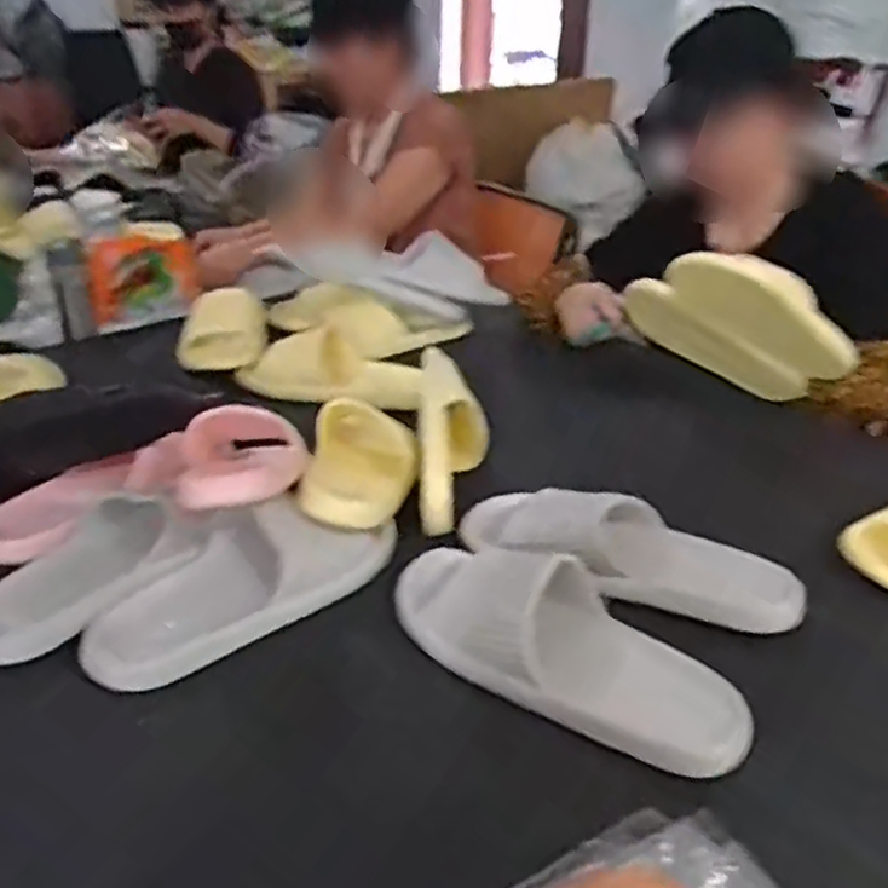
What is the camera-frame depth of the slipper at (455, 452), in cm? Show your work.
Edge pixels: (438, 348), (438, 536)
Real size across the view ≈ 18.2 cm
Apparent size = 536 - 348 = 188 px
Focal length ≈ 850 px
Depth = focal length × real size / apparent size = 850 × 18.2 / 188 = 82.3 cm
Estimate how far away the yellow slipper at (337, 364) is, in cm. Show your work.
Edge pixels: (237, 371), (421, 386)
Real size across the view ≈ 23.0 cm
Apparent size = √((421 - 237)² + (386 - 371)²) = 185 px
Depth = focal length × real size / apparent size = 850 × 23.0 / 185 = 105.7 cm
